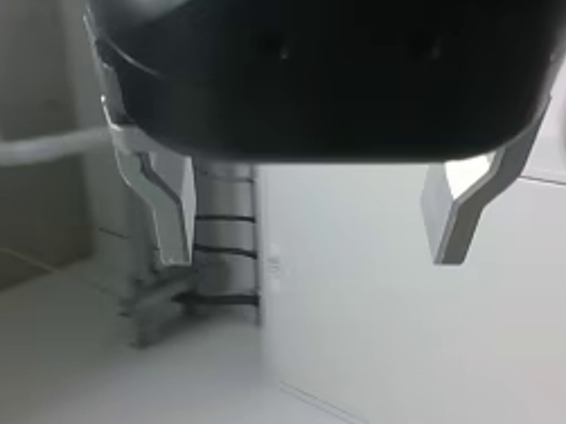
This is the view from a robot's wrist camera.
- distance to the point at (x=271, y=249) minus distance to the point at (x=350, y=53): 5.4 feet
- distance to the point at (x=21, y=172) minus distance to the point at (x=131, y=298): 1.6 feet
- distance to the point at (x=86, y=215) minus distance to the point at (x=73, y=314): 1.4 feet
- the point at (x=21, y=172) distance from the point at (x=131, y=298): 2.6 feet
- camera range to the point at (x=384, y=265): 4.9 feet
